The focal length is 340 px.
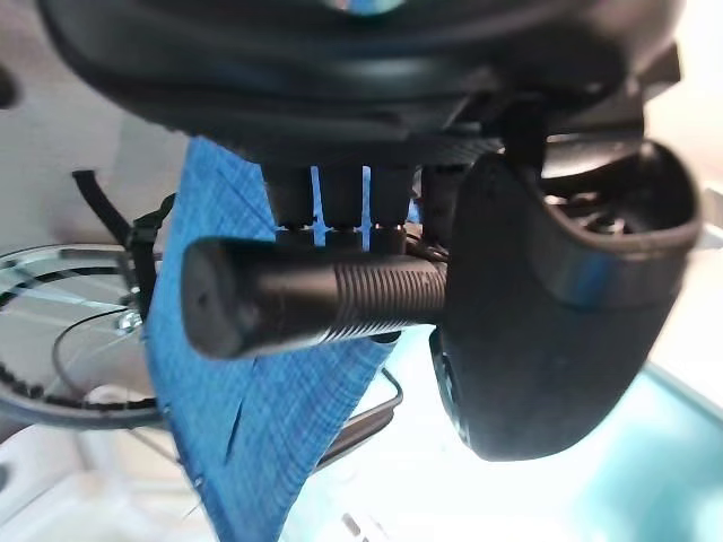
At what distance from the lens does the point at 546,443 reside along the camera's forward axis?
7.1cm

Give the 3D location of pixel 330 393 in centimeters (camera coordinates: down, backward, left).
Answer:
(6.8, -21.0, 2.9)

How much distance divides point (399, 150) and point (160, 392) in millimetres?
587

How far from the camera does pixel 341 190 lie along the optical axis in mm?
115

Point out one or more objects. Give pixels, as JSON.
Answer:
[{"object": "push handle", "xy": [306, 299]}]

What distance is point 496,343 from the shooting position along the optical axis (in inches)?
2.56

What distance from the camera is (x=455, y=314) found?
0.241 feet

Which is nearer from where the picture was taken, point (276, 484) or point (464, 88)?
point (464, 88)

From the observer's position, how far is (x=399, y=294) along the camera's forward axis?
107 millimetres

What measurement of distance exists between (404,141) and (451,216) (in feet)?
0.190

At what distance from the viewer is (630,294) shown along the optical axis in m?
0.049

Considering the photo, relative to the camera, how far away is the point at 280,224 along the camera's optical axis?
0.122m

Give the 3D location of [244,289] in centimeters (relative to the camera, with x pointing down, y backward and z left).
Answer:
(0.2, -8.0, 3.1)

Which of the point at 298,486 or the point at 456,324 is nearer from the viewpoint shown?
the point at 456,324

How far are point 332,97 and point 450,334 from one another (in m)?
0.052

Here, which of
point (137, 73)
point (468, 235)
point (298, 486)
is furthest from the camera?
point (298, 486)

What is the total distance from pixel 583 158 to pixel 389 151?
36 mm

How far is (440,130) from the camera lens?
61 millimetres
